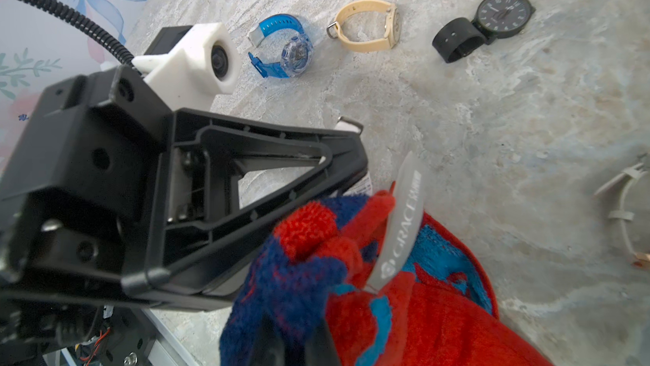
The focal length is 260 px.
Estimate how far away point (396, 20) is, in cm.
25.3
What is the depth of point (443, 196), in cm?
21.9
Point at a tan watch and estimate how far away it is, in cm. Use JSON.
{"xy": [363, 5], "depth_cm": 28.3}
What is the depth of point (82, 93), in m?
0.088
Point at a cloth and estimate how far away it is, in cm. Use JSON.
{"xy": [425, 336], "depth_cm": 17.8}
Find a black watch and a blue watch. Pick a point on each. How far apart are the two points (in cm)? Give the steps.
Black watch: at (505, 10), depth ≈ 22.5 cm
Blue watch: at (293, 63), depth ≈ 28.8 cm
Difference across the image ≈ 18.7 cm
Depth difference = 28.8 − 22.5 = 6.3 cm
Straight-line distance = √(difference across the image² + depth difference²) = √(18.7² + 6.3²) = 19.7 cm
